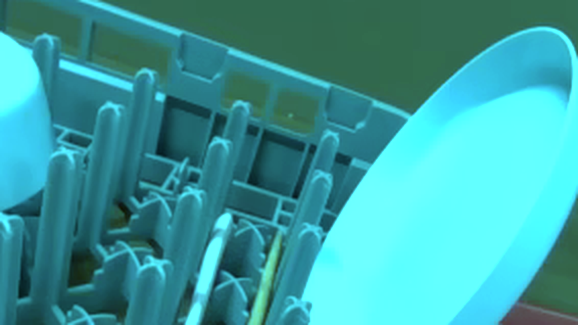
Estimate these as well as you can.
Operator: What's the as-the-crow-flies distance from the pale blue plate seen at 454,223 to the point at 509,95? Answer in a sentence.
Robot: A straight line from the pale blue plate seen at 454,223 to the point at 509,95 would be 0.07 metres long.
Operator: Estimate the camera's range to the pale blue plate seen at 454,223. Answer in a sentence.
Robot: The distance between the lens and the pale blue plate seen at 454,223 is 0.30 metres.
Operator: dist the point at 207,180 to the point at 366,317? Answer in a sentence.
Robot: The 3D distance between the point at 207,180 and the point at 366,317 comes to 0.10 metres.
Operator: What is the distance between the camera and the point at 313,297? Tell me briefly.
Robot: The point at 313,297 is at a depth of 0.34 metres.
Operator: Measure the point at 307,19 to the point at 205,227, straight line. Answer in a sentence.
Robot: The distance of the point at 307,19 from the point at 205,227 is about 0.29 metres.
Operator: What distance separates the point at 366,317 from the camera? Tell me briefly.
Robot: The depth of the point at 366,317 is 0.31 metres.
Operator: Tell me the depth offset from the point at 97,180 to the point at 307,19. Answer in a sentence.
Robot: From the camera, the point at 307,19 is more distant than the point at 97,180 by 0.25 metres.
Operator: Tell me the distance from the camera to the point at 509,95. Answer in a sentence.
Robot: The camera is separated from the point at 509,95 by 0.31 metres.
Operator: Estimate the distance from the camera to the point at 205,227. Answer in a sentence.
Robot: The camera is separated from the point at 205,227 by 0.35 metres.
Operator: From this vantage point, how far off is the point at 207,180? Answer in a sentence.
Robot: Relative to the camera, the point at 207,180 sits at a depth of 0.34 metres.
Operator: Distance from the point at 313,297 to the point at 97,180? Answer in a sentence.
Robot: A straight line from the point at 97,180 to the point at 313,297 would be 0.12 metres long.
